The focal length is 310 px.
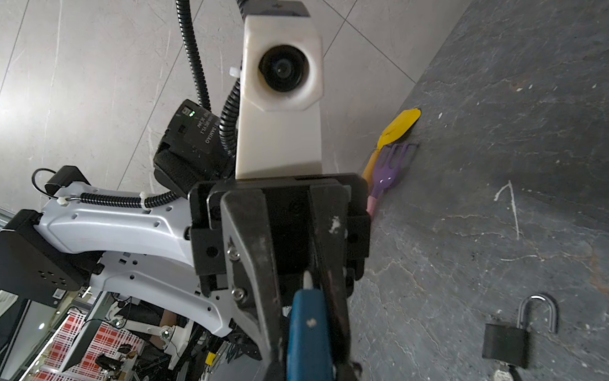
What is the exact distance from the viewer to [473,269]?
0.32m

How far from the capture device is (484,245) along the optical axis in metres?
0.32

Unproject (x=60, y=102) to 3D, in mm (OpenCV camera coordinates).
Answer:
(-495, -166, 638)

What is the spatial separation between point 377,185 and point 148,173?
0.51 m

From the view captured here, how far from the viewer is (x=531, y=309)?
0.834 ft

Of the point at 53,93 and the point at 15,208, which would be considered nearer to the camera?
the point at 53,93

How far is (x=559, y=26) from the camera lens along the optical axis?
0.37 m

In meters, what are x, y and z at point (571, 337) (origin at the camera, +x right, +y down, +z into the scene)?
(0.201, 0.103, 0.223)

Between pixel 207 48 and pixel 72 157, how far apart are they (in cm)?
36.6

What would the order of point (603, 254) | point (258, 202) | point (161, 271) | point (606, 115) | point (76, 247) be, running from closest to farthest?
point (258, 202) → point (603, 254) → point (606, 115) → point (76, 247) → point (161, 271)

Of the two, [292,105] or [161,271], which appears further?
[161,271]

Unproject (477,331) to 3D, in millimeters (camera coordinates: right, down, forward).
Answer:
(165, 127, 285)

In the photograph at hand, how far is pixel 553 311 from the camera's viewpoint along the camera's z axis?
23.8 centimetres

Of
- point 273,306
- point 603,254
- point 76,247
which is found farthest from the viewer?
point 76,247

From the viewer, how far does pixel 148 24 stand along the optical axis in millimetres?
613

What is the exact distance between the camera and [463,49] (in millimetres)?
535

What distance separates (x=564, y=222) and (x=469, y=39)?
0.39 m

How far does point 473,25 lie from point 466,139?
0.824 feet

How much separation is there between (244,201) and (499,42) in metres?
0.49

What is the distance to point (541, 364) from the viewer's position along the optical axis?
9.10 inches

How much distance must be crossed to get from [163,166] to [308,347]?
189 millimetres

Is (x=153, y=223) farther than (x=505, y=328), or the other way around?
(x=153, y=223)

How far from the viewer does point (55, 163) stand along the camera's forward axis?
67.4 cm
